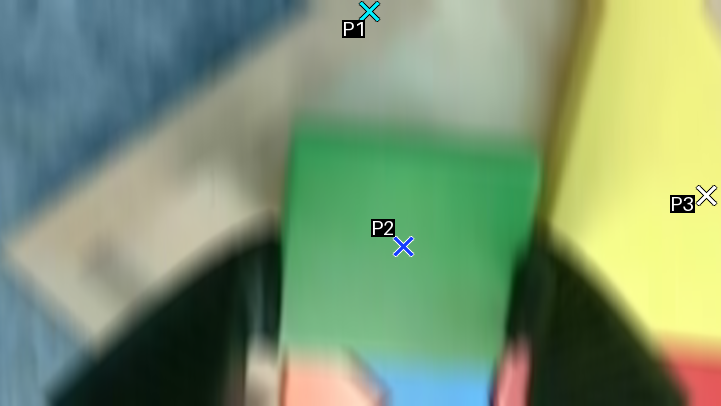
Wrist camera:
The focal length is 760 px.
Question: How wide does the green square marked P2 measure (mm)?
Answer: 34

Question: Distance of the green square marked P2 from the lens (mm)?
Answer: 109

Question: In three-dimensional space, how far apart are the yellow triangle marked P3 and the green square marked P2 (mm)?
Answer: 48

